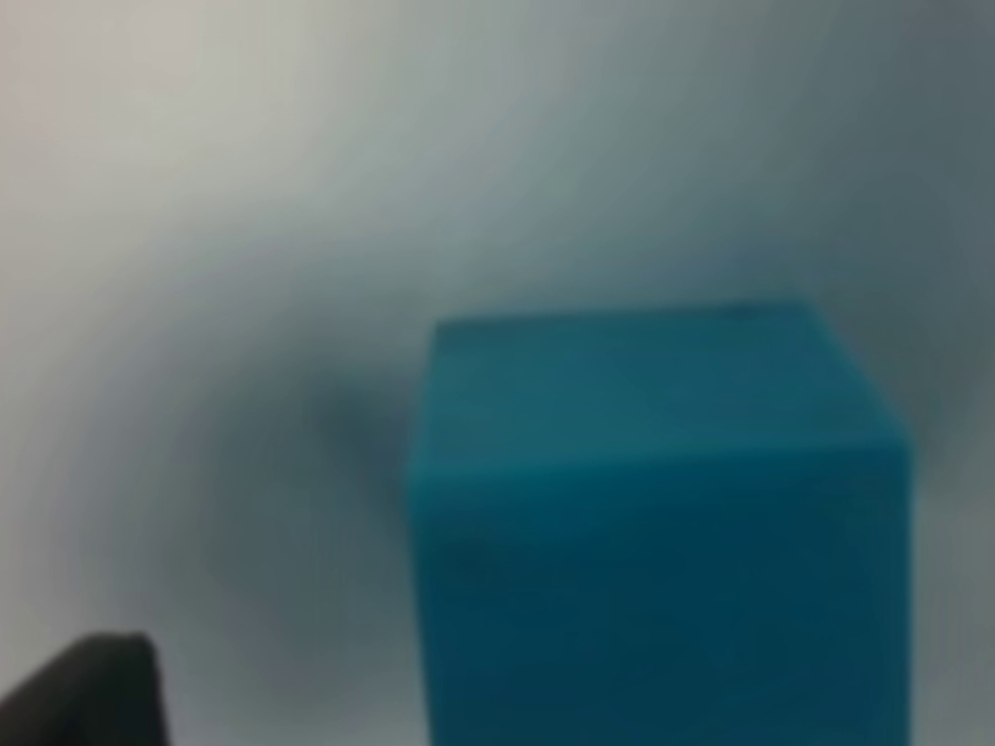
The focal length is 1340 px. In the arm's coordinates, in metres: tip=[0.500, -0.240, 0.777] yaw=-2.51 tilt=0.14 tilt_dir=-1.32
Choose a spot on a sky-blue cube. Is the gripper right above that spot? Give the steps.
Sky-blue cube: at (659, 589)
Where the gripper would land: (626, 695)
Offset right in the image: about 0.003 m
Offset up in the image: about 0.015 m
Image right, in the arm's axes = (cos(yaw), sin(yaw)) = (cos(-2.51), sin(-2.51)) = (-0.807, -0.590)
Image up, in the arm's axes = (-sin(yaw), cos(yaw)) = (0.590, -0.807)
Move = offset right * image right + offset up * image up = 0.003 * (-0.807, -0.590) + 0.015 * (0.590, -0.807) = (0.006, -0.014) m
Goal = tip + move = (0.500, -0.240) + (0.006, -0.014) = (0.506, -0.254) m
Length of the move = sqrt(0.006^2 + (-0.014)^2) = 0.015 m
Lined up (within 0.02 m)? 0.015 < 0.02, so yes
